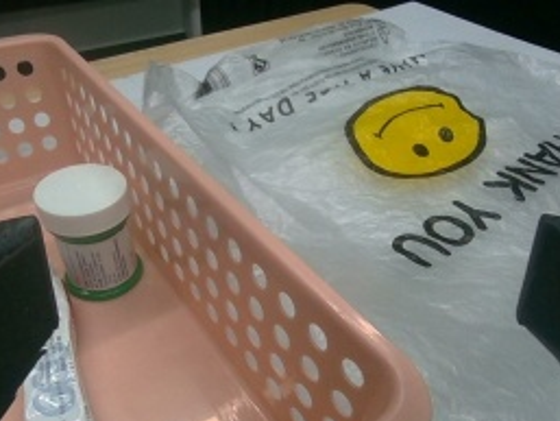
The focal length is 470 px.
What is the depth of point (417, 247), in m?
0.269
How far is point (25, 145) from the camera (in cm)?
28.8
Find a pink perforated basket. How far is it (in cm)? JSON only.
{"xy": [242, 376], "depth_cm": 20.0}
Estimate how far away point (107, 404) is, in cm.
19.4
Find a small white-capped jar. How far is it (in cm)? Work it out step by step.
Location: (79, 195)
Endpoints: (75, 167), (101, 300)
Size in the image = sqrt((101 - 75)**2 + (300 - 167)**2) = 136 px
True size ~ 6.4 cm
Distance from the camera = focal length * true size / size in the image = 470 * 6.4 / 136 = 22.1 cm
